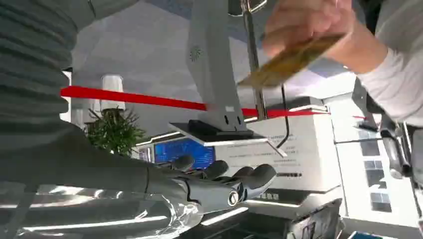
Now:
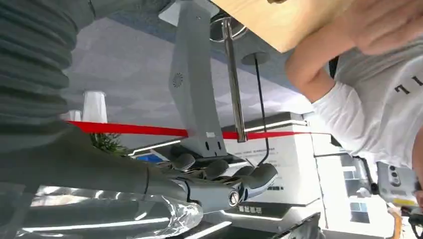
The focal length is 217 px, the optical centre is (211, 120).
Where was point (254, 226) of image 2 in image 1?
[271, 212]
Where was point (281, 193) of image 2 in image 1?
[299, 180]
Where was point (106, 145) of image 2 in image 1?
[124, 128]
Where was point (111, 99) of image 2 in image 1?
[129, 83]
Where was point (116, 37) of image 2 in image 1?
[131, 14]
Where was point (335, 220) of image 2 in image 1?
[356, 209]
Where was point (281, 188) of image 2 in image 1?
[299, 175]
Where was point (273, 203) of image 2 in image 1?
[290, 190]
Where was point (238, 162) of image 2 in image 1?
[258, 138]
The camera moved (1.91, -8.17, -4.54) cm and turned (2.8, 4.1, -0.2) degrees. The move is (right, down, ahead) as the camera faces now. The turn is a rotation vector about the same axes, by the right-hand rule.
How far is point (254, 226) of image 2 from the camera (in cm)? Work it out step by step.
In image 1: (271, 212)
Lens distortion: small
Corrected for the turn = (271, 212) rotated by (-2.8, -4.1, 0.2) degrees = (255, 223)
Parallax in y = 223 - 226 = -3 px, too small to triangulate
Depth ≈ 487.1 cm
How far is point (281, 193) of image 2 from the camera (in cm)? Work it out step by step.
In image 1: (299, 180)
Lens distortion: small
Corrected for the turn = (299, 180) rotated by (-2.8, -4.1, 0.2) degrees = (282, 190)
Parallax in y = 190 - 193 = -3 px, too small to triangulate
Depth ≈ 488.2 cm
